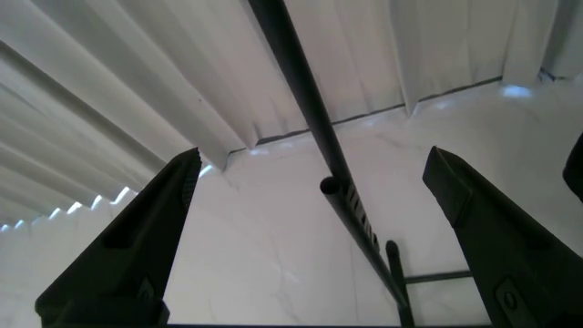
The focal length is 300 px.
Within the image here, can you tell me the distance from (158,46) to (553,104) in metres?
1.409

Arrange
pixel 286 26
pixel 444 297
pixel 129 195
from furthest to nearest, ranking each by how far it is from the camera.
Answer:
pixel 129 195
pixel 444 297
pixel 286 26

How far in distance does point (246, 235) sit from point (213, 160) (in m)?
0.440

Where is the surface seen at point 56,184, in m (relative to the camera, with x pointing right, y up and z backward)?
(-1.302, -0.099, -1.632)

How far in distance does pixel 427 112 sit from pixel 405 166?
0.275 metres

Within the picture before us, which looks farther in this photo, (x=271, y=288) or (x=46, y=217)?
(x=46, y=217)

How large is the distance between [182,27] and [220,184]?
2.452ft

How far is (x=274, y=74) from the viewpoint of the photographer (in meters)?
1.148

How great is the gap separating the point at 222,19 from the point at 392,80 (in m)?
0.688

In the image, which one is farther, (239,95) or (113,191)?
(113,191)

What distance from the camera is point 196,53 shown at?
1064 mm

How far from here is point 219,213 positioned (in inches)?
54.44

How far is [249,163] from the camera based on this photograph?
4.844 feet

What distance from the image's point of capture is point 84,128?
1.202 m

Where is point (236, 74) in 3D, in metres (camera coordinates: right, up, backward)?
(-0.205, 0.359, -1.147)

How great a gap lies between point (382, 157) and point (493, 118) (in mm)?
430

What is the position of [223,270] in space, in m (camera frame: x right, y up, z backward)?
(-0.268, -0.424, -1.208)

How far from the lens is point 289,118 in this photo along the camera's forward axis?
1375 mm

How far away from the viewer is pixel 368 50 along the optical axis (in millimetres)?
1074

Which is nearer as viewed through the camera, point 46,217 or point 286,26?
point 286,26

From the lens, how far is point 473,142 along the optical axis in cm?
108.9

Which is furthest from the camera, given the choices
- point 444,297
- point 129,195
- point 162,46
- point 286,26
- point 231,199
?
point 129,195

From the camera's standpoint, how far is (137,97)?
115.4cm
